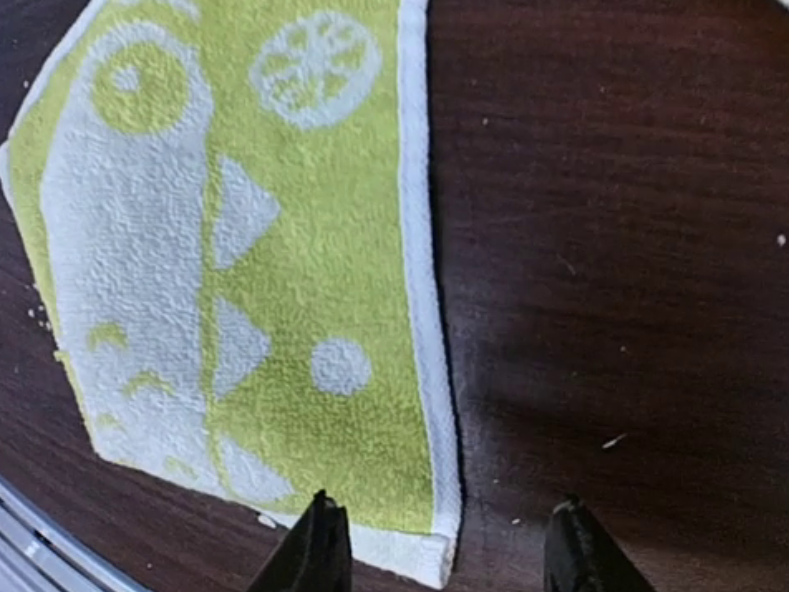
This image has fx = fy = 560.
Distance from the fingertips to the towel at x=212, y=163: 9.6 cm.
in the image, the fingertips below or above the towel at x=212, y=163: Below.
